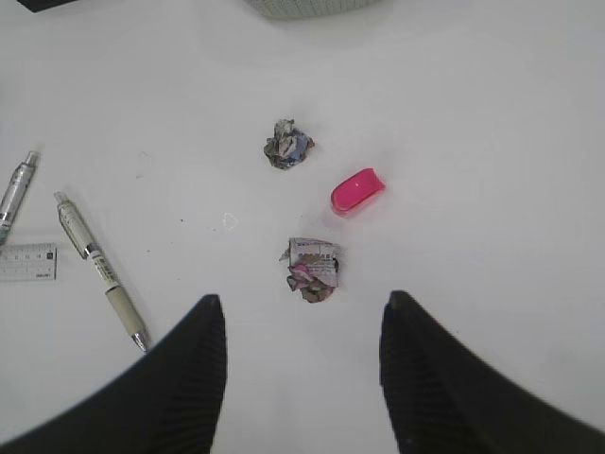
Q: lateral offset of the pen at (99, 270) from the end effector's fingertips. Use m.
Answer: Roughly 0.151 metres left.
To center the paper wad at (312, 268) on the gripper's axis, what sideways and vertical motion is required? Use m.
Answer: Move the gripper 0.011 metres right and 0.093 metres down.
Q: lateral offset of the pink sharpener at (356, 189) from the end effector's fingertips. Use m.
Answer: Roughly 0.042 metres right.
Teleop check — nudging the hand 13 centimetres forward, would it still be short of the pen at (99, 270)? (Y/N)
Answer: Y
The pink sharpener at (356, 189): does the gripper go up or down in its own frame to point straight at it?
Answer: It's down.
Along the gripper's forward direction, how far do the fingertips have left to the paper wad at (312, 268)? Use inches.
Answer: The paper wad at (312, 268) is 6.7 inches ahead.
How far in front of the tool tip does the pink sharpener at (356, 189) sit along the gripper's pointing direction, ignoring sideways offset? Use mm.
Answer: 188 millimetres forward.
